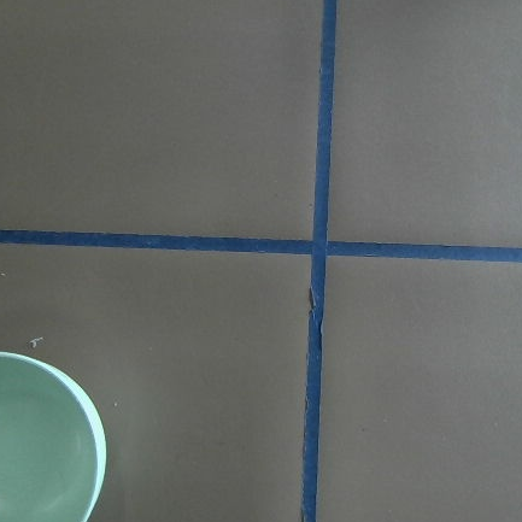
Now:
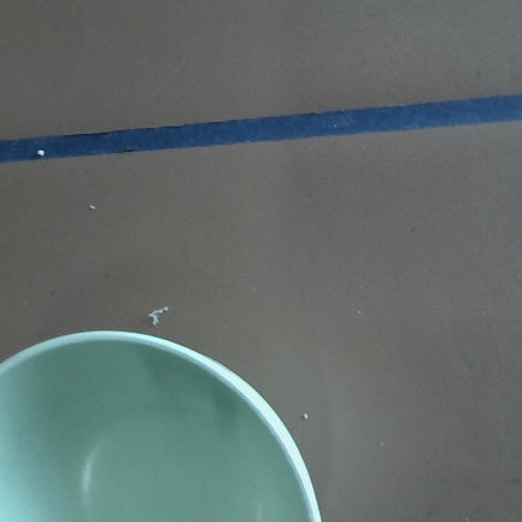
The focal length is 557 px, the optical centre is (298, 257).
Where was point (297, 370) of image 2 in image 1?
[113, 378]
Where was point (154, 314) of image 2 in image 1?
[34, 341]
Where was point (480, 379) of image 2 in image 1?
[210, 389]
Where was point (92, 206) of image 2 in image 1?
[2, 274]
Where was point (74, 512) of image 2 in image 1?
out of view
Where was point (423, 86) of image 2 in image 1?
[198, 227]
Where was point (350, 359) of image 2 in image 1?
[143, 374]
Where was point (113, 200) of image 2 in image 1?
[16, 271]
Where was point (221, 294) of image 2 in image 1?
[74, 332]
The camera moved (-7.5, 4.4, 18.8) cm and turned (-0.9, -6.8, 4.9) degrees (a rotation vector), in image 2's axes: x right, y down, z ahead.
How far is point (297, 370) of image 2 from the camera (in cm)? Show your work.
Same point in image 1: (113, 378)
Lens distortion: small
Corrected for the turn = (113, 378) rotated by (0.9, 6.8, -4.9) degrees = (194, 377)
Parallax in x = 194 - 297 = -103 px
Pixels from centre = 194 - 298 = -104 px
Depth = (focal length · move right - pixels from centre · move ahead) / parallax = (557 · (-7.5) - (-104) · 18.8) / (-103) = (-4177.5 - (-1955.2)) / (-103) = -2222.3 / (-103) = 21.6 cm
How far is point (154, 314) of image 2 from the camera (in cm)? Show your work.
Same point in image 1: (34, 341)
Lens distortion: small
Corrected for the turn = (34, 341) rotated by (0.9, 6.8, -4.9) degrees = (119, 347)
Parallax in x = 119 - 154 = -35 px
Pixels from centre = 119 - 298 = -179 px
Depth = (focal length · move right - pixels from centre · move ahead) / parallax = (557 · (-7.5) - (-179) · 18.8) / (-35) = (-4177.5 - (-3365.2)) / (-35) = -812.3 / (-35) = 23.2 cm
